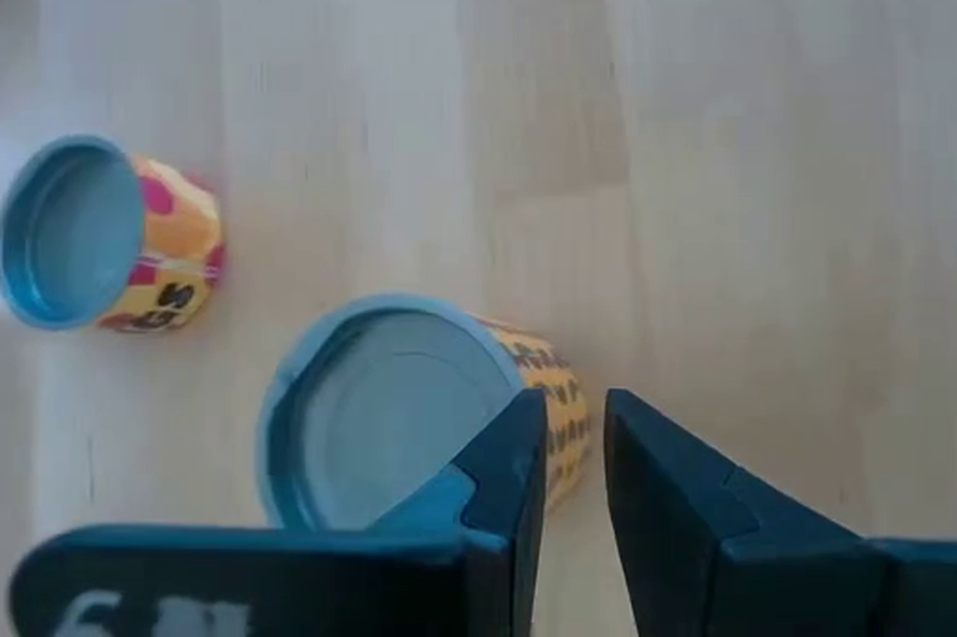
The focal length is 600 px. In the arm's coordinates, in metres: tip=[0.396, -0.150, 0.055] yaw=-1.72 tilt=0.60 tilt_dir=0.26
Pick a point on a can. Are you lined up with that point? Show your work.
Can: at (109, 225)
Spot straight below the gripper: (609, 421)
Gap right in the picture ≈ -0.153 m
Gap up in the picture ≈ 0.061 m
Picture right, in the arm's axes = (cos(yaw), sin(yaw)) = (cos(-1.72), sin(-1.72)) = (-0.149, -0.989)
Picture up, in the arm's axes = (-sin(yaw), cos(yaw)) = (0.989, -0.149)
Move = gap right × picture right + gap up × picture up = -0.153 × (-0.149, -0.989) + 0.061 × (0.989, -0.149) = (0.083, 0.142) m
Target = tip + move = (0.396, -0.150) + (0.083, 0.142) = (0.479, -0.008) m
Distance to move = √(0.083² + 0.142²) = 0.164 m
Lined up (within 0.02 m)? 0.164 ≥ 0.02, so no
